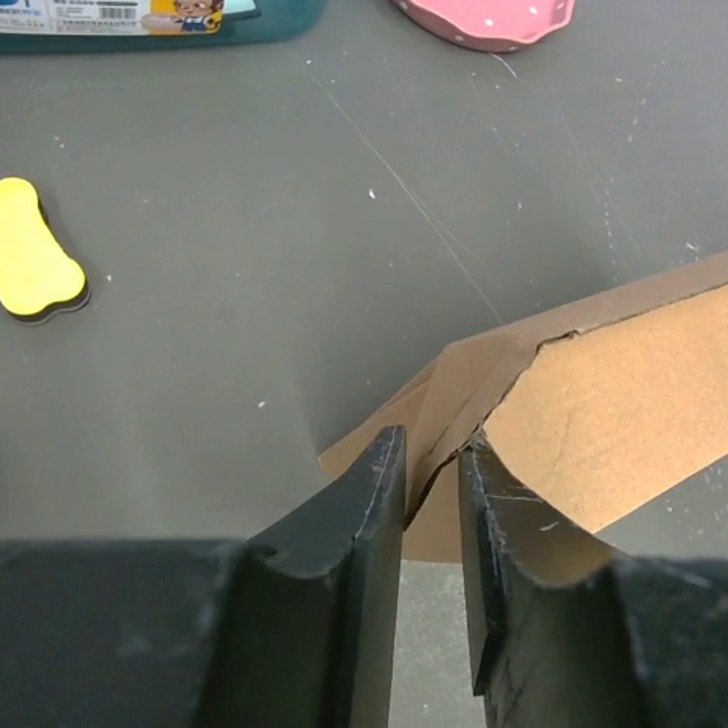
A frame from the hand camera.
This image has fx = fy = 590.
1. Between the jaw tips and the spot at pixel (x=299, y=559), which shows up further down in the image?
the spot at pixel (x=299, y=559)
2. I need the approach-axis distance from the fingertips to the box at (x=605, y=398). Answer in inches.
~1.1 inches
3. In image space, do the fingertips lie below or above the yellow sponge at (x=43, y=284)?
below
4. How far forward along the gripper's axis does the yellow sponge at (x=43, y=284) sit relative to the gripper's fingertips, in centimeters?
~13.3 centimeters
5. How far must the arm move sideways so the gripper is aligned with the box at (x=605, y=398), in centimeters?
5.3 centimeters to the right
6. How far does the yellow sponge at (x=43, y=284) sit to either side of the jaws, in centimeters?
19.1 centimeters to the left
